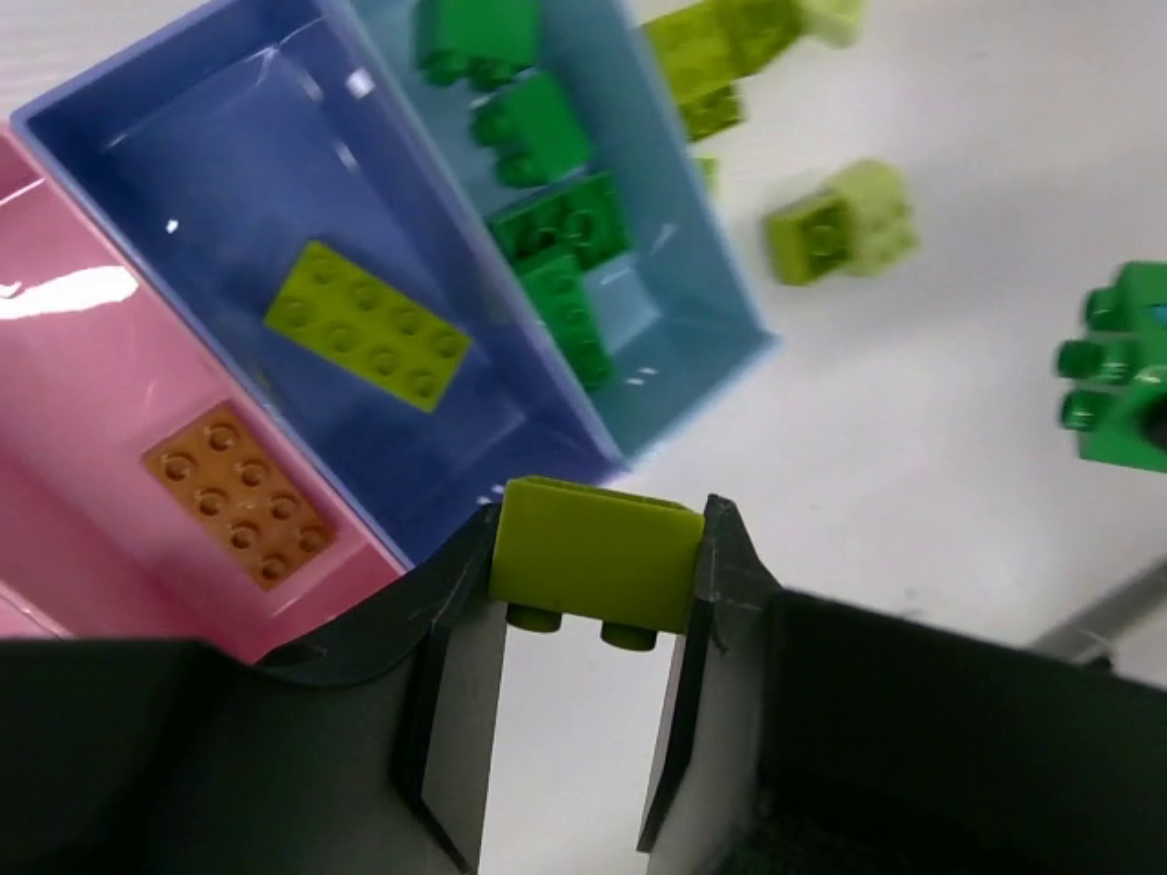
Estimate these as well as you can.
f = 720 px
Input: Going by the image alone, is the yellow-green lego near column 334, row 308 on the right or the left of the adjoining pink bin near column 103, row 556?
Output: right
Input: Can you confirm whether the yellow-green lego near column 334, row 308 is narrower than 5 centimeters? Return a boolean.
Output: true
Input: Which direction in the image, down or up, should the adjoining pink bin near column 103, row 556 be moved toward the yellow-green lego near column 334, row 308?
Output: up
